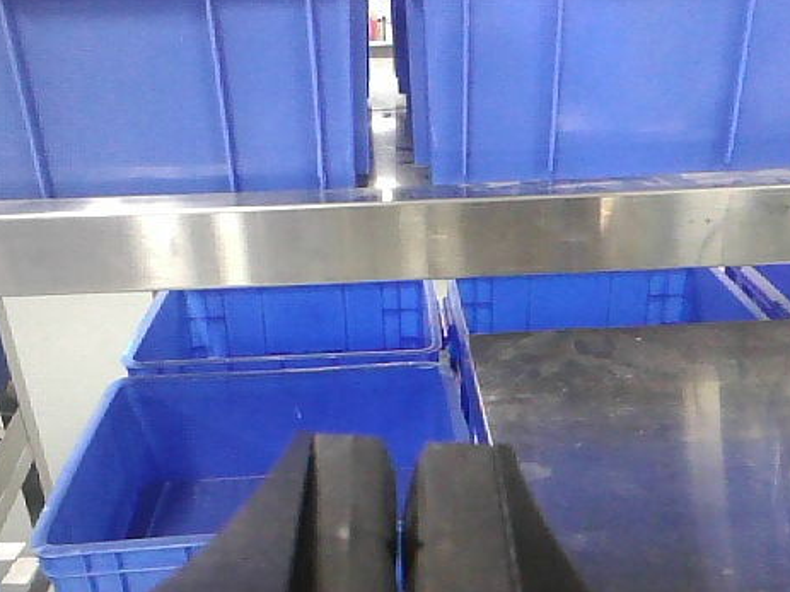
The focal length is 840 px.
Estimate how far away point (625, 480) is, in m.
0.456
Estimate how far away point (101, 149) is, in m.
0.603
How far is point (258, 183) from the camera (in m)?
0.615
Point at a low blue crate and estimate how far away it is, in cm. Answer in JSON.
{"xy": [174, 451], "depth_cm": 108.6}
